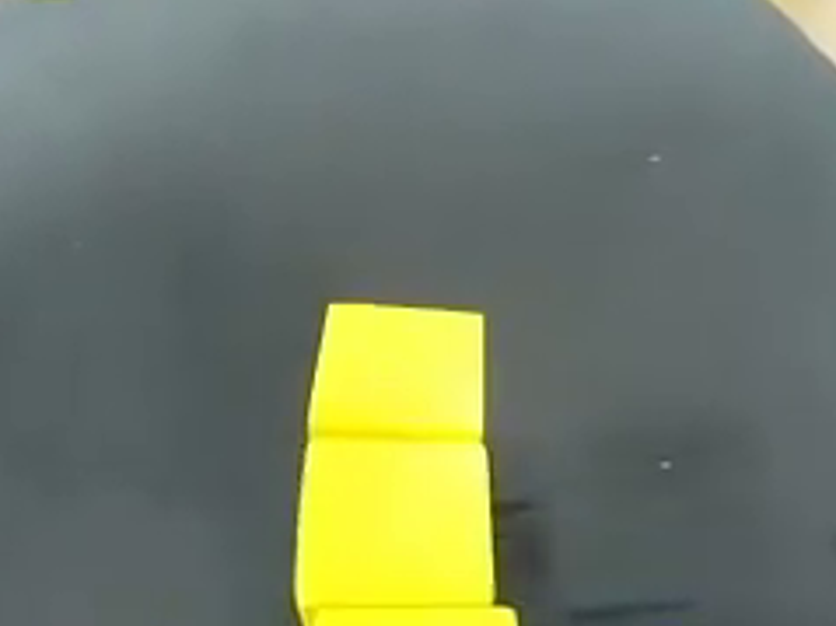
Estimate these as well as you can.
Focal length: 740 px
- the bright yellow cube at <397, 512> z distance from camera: 0.12 m.
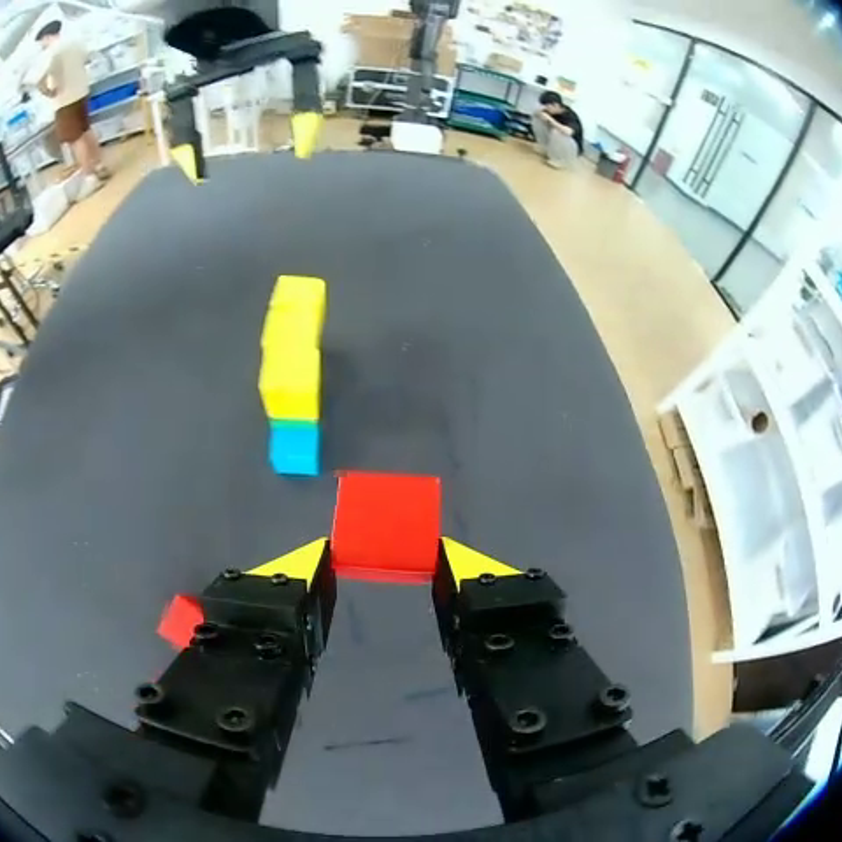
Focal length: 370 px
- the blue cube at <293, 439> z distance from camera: 0.24 m.
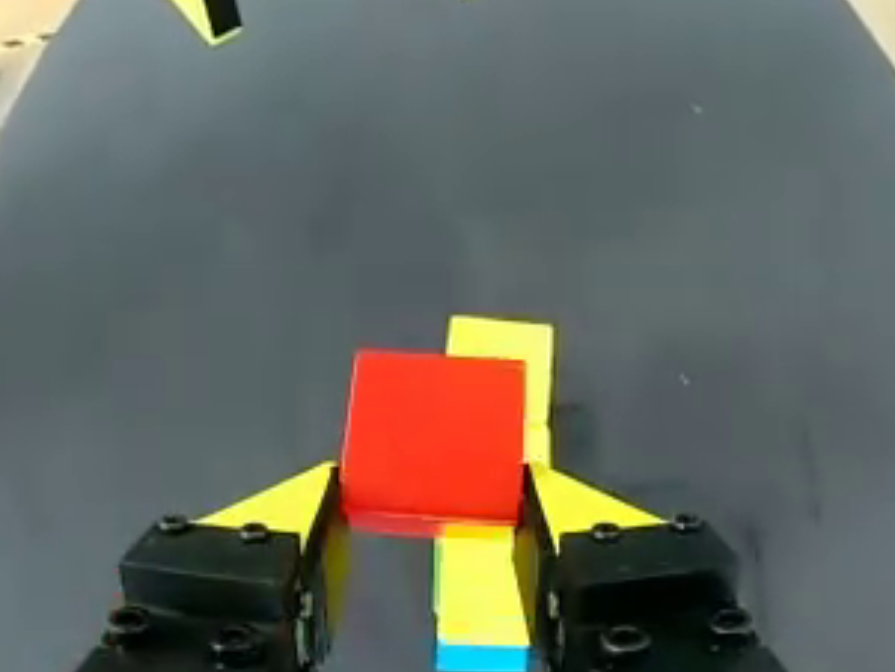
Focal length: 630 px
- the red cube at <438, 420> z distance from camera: 0.10 m.
